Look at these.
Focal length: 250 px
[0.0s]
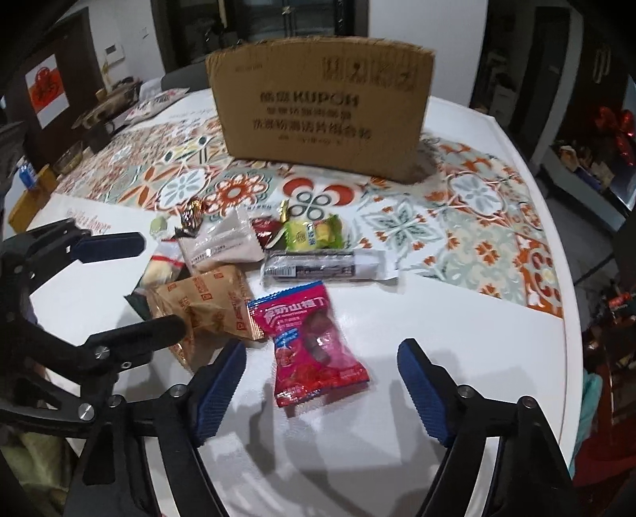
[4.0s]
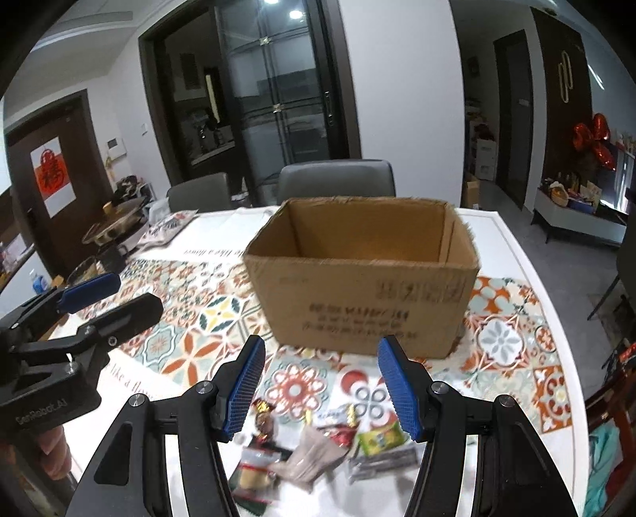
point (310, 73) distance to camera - 109.6 cm
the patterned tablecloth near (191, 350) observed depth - 34.7 cm
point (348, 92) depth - 105.7 cm
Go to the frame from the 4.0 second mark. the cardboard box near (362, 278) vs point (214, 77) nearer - the cardboard box near (362, 278)
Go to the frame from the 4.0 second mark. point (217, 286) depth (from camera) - 47.1 cm
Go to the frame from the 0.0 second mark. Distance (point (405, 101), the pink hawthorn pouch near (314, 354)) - 21.8 cm
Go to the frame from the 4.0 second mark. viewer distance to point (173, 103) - 143.1 cm
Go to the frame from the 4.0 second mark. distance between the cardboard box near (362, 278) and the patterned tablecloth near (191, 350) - 30.7 cm
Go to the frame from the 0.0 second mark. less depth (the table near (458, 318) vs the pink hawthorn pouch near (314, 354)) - the pink hawthorn pouch
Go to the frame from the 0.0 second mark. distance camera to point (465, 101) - 93.5 cm
